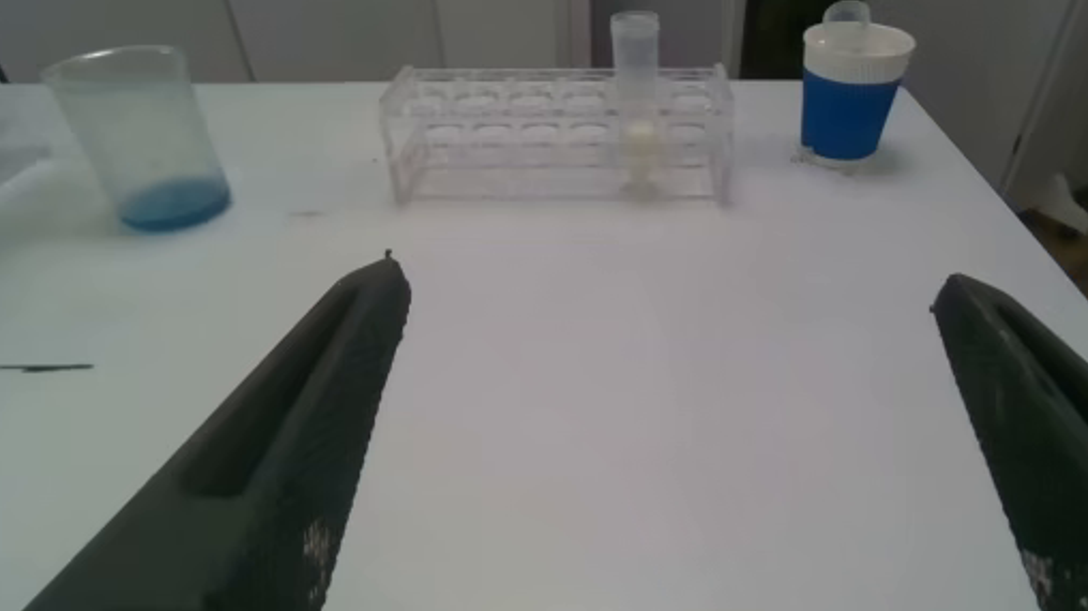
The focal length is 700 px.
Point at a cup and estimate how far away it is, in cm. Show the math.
Location: (859, 52)
Edge pixels: (803, 69), (891, 101)
Apparent size = sqrt((891 - 803)**2 + (101 - 69)**2) = 94 px
Physical size ~ 6.8 cm
Distance = focal length * physical size / apparent size = 700 * 6.8 / 94 = 50.6 cm
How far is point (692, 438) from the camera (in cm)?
32.6
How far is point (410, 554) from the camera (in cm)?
28.2
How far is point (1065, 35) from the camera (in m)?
1.398
